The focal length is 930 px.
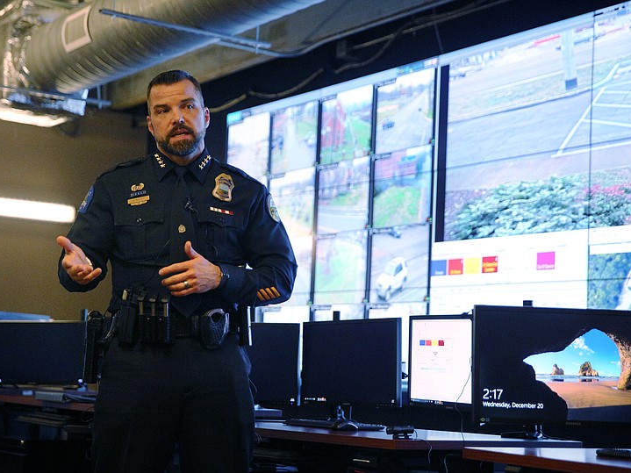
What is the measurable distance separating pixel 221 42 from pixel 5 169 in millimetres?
3072

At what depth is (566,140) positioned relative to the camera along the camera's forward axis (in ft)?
14.7

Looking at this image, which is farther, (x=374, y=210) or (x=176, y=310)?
(x=374, y=210)

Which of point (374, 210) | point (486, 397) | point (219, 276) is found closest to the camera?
point (219, 276)

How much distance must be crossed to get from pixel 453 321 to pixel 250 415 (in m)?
1.62

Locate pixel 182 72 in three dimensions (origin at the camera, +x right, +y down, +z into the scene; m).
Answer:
(-0.35, -0.43, 2.48)

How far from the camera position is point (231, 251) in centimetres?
243

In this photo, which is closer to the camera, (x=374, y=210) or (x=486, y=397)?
(x=486, y=397)

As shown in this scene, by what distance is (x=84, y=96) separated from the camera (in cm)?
653

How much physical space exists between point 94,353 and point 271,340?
1.88m

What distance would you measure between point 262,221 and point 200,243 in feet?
0.70

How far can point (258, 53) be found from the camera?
18.6 feet

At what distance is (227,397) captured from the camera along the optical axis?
223 centimetres

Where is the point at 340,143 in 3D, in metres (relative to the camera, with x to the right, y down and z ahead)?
(0.16, -0.57, 5.78)

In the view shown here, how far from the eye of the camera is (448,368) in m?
3.72

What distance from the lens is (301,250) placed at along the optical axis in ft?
19.7

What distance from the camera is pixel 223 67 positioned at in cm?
662

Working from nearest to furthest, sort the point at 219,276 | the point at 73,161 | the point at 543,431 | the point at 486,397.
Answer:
the point at 219,276 → the point at 486,397 → the point at 543,431 → the point at 73,161

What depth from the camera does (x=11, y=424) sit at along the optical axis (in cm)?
590

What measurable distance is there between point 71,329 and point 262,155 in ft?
5.77

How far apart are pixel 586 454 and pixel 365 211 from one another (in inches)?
133

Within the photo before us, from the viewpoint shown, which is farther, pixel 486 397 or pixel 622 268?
pixel 622 268

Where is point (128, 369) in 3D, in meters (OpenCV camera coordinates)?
(-0.44, 0.32, 2.22)
